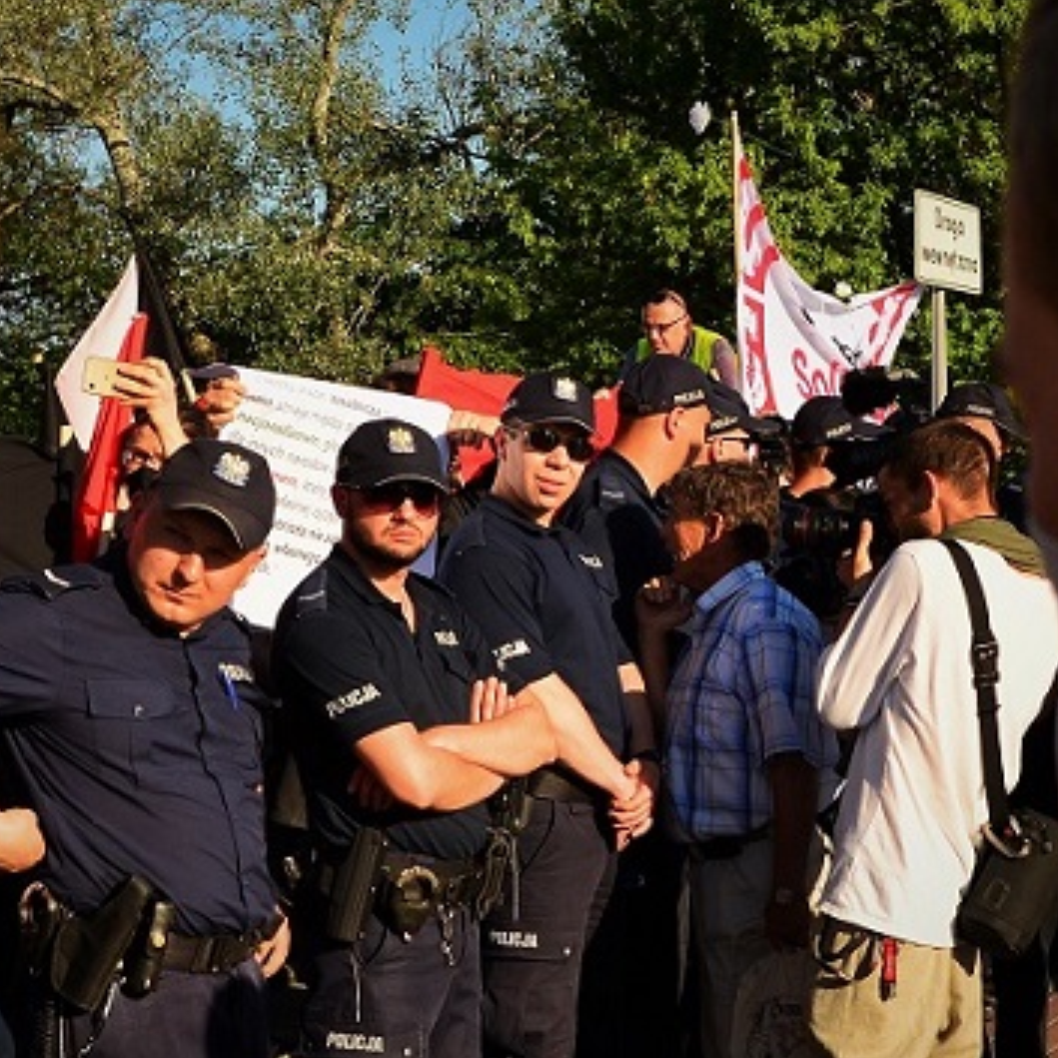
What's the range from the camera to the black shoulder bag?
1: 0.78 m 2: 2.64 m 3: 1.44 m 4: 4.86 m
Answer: 4
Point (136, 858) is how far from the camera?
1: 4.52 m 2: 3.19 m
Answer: 1
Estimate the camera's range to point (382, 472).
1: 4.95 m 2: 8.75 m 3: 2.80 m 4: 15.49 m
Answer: 1
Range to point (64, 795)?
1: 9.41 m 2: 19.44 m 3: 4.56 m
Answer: 3
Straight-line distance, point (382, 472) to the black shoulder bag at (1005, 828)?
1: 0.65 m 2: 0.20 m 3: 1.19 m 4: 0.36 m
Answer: 3
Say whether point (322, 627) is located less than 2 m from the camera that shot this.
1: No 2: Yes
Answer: 1
